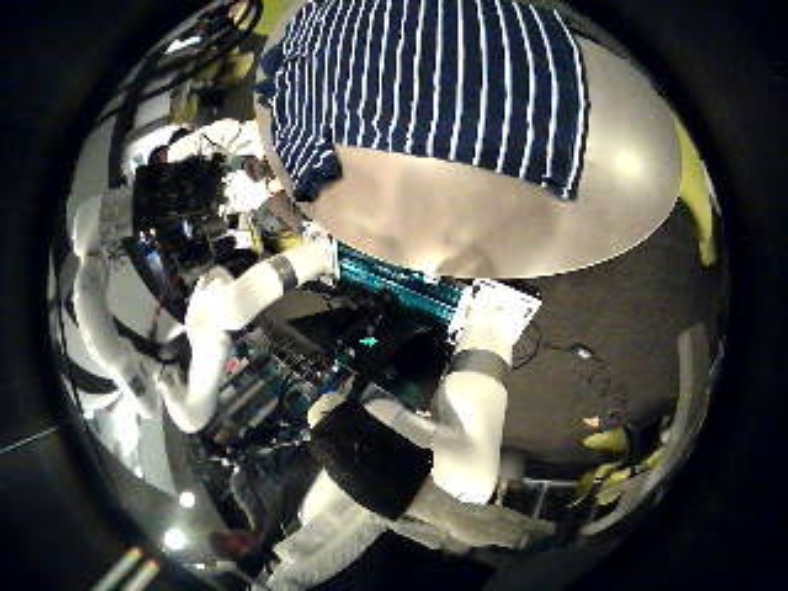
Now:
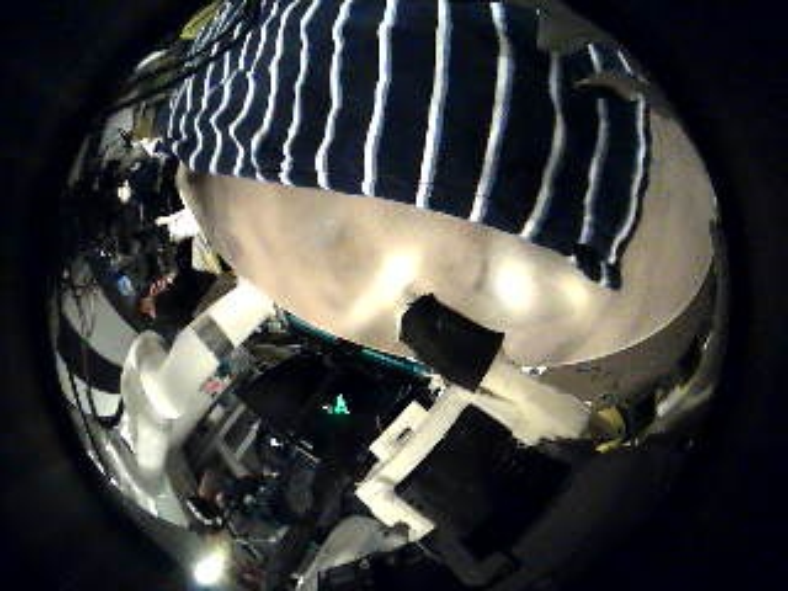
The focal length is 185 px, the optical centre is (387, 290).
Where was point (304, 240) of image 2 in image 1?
[386, 194]
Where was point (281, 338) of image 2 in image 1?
[329, 289]
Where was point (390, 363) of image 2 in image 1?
[419, 306]
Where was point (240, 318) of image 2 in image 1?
[306, 262]
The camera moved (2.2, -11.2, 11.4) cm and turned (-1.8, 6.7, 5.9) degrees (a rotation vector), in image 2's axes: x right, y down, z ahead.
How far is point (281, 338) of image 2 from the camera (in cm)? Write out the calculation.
Match in image 1: (329, 289)
Lens distortion: too large to triangulate
Depth ≈ 40.3 cm
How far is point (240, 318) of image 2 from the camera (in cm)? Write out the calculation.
Match in image 1: (306, 262)
Lens distortion: too large to triangulate
Depth ≈ 28.7 cm
